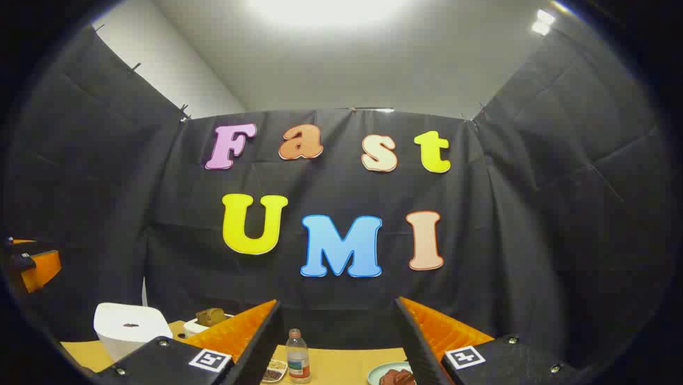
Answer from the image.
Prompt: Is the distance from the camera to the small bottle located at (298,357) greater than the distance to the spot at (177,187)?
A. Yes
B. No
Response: B

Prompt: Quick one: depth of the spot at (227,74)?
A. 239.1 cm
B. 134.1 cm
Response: A

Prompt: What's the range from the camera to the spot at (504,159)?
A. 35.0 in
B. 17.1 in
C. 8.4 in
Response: A

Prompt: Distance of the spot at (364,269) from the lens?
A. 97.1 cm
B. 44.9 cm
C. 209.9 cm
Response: A

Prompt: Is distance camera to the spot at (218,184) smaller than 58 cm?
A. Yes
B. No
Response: B

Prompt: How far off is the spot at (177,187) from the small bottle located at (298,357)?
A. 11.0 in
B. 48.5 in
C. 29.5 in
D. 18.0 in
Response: B

